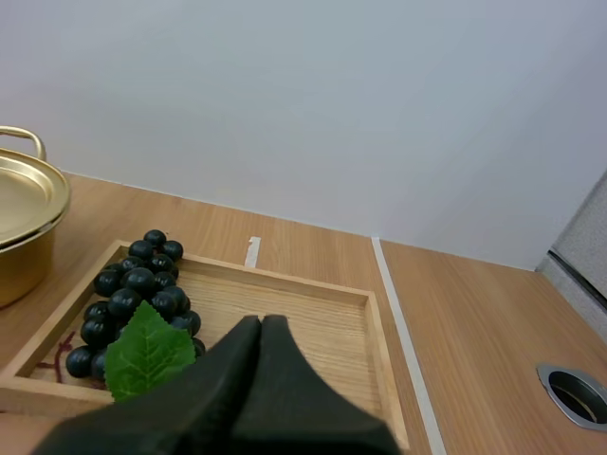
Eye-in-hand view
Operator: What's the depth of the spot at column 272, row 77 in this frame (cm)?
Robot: 41.3 centimeters
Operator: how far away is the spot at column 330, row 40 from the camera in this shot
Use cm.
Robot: 39.3 centimeters
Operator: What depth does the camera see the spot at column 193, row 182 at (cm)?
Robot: 48.4 centimeters
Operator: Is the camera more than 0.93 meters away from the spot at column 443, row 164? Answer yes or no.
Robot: no
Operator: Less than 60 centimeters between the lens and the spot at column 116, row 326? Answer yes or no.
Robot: yes
